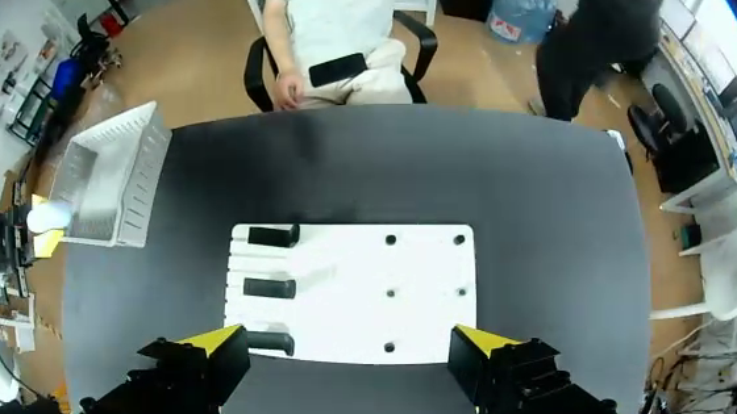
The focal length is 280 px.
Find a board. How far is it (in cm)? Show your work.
Position in the image: (362, 288)
Edge pixels: (349, 362), (351, 224)
Apparent size = √((351 − 349)² + (362 − 224)²) = 138 px
Real size ≈ 15.9 cm
Depth = focal length × real size ÷ apparent size = 280 × 15.9 ÷ 138 = 32.3 cm
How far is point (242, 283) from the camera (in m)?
0.316
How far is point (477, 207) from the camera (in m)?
0.329
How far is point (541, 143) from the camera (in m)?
0.348
